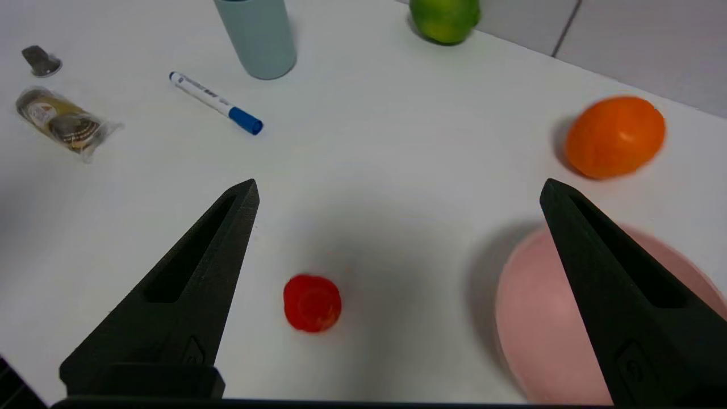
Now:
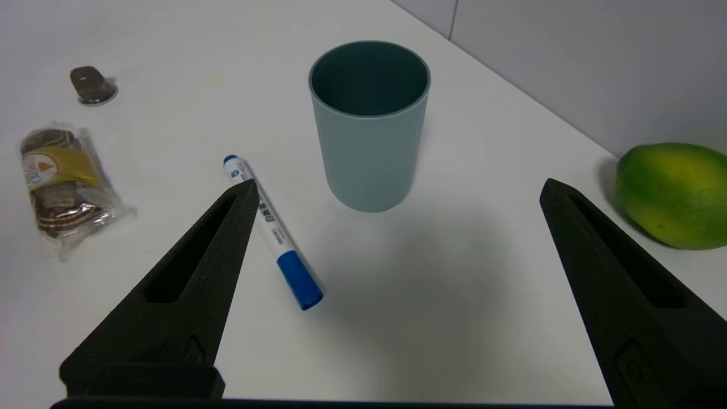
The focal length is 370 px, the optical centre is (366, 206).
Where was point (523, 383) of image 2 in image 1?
[383, 128]
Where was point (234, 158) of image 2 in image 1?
[175, 72]
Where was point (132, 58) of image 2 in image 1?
[57, 36]
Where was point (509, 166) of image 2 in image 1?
[354, 29]
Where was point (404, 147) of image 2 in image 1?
[277, 20]
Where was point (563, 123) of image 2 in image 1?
out of view
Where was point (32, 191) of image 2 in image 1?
[47, 123]
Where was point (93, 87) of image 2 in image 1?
[43, 60]
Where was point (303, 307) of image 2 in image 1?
[252, 132]
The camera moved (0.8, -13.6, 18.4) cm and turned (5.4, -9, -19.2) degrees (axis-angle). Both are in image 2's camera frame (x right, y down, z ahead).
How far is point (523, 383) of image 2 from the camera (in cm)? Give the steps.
Same point in image 1: (383, 128)
Lens distortion: small
With the camera's turn undone = (383, 128) rotated by (-5.4, 9, 19.2) degrees = (460, 181)
Parallax in y = 181 − 383 = -202 px
Pixels from centre = 181 − 206 = -25 px
Depth = (focal length × move down − pixels from centre × move ahead) / parallax = (370 × (-13.6) − (-25) × 18.4) / (-202) = (-5032 − (-460)) / (-202) = -4572 / (-202) = 22.6 cm
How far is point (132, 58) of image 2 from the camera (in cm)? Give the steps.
Same point in image 1: (57, 36)
Lens distortion: small
With the camera's turn undone = (57, 36) rotated by (-5.4, 9, 19.2) degrees = (210, 20)
Parallax in x = 210 − 132 = 78 px
Pixels from centre = 210 − 366 = -156 px
Depth = (focal length × move right − pixels from centre × move ahead) / parallax = (370 × 0.8 − (-156) × 18.4) / 78 = (296 − (-2870.4)) / 78 = 3166.4 / 78 = 40.6 cm
